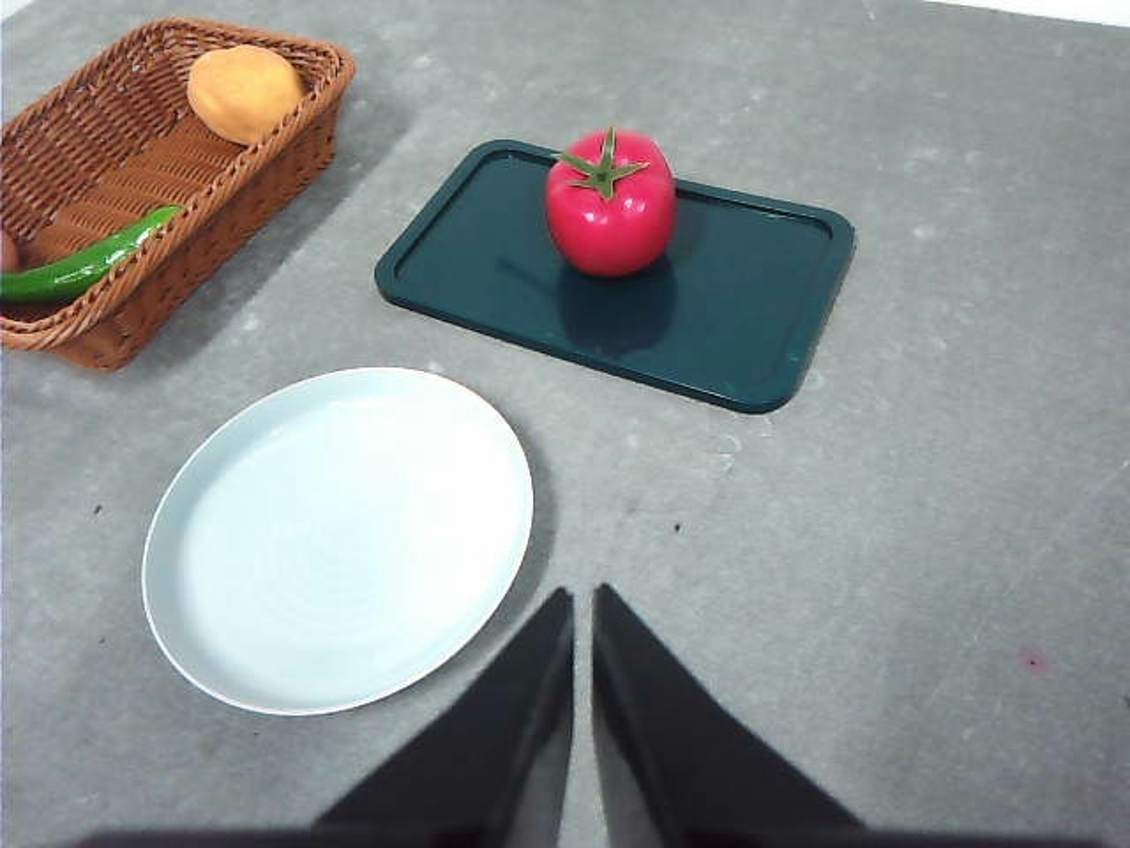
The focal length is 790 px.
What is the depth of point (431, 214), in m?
0.527
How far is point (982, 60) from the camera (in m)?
0.592
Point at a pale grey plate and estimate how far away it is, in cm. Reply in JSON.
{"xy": [336, 529], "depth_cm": 39.3}
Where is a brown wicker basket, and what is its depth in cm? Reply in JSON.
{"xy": [105, 175], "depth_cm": 57.6}
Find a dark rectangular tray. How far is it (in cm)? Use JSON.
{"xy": [761, 301], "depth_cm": 46.4}
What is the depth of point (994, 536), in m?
0.371
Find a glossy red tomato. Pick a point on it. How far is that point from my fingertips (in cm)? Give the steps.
Where the fingertips would meet: pixel (585, 612), depth ≈ 12.3 cm
Glossy red tomato: pixel (611, 204), depth ≈ 43.8 cm
Forward = object depth − fingertip depth = 43.8 − 12.3 = 31.5 cm
Right of the fingertips ≈ 1.7 cm
Down from the fingertips ≈ -14.9 cm
Total distance = √(forward² + right² + down²) = √(31.5² + 1.7² + (-14.9)²) = 34.9 cm
